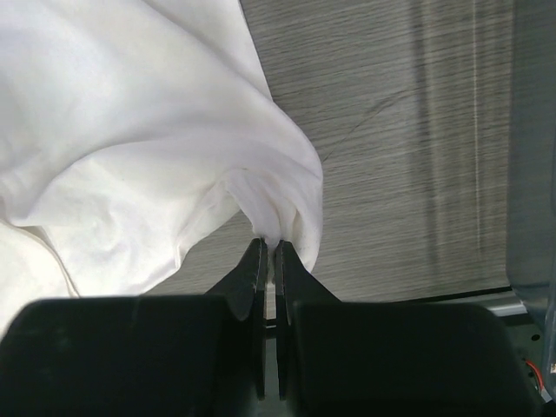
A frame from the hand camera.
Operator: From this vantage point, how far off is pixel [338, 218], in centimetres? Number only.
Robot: 23.3
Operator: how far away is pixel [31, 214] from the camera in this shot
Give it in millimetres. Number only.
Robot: 227
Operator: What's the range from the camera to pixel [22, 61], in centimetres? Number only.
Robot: 19.7
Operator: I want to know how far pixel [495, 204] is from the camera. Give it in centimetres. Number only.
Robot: 22.5
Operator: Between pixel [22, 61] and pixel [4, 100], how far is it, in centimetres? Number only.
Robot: 2.8
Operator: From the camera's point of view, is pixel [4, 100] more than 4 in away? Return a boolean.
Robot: true
